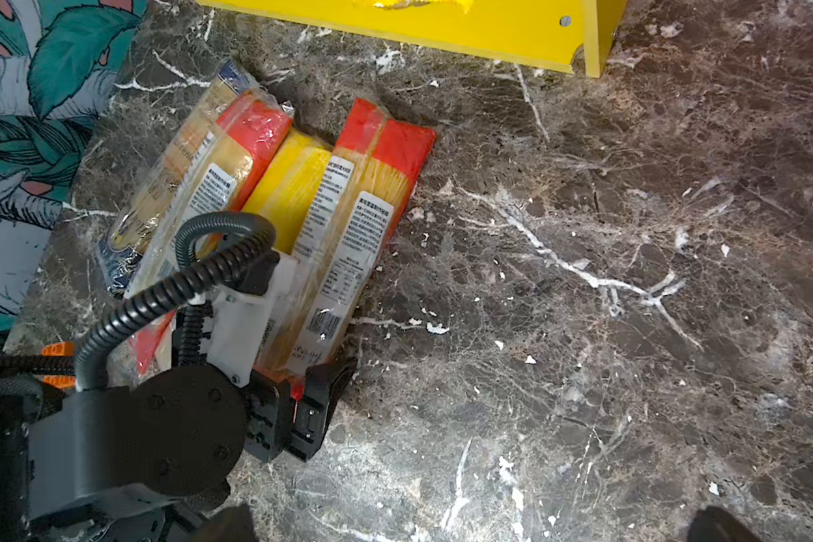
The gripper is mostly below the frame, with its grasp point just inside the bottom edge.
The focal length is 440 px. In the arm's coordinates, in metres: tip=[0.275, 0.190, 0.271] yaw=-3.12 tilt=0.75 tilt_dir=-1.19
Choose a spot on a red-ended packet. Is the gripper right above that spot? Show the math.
Red-ended packet: pixel (352, 227)
Spot straight below the gripper: (574, 428)
Error right in the image ≈ -0.186 m
Error up in the image ≈ 0.159 m
Image right, in the arm's axes = (cos(yaw), sin(yaw)) = (cos(-3.12), sin(-3.12)) = (-1.000, -0.022)
Image up, in the arm's axes = (-sin(yaw), cos(yaw)) = (0.022, -1.000)
Move = error right × image right + error up × image up = -0.186 × (-1.000, -0.022) + 0.159 × (0.022, -1.000) = (0.189, -0.155) m
Goal = tip + move = (0.275, 0.190) + (0.189, -0.155) = (0.464, 0.035) m
Distance to move = √(0.189² + (-0.155)²) = 0.244 m
Lined up (within 0.02 m)? 0.244 ≥ 0.02, so no
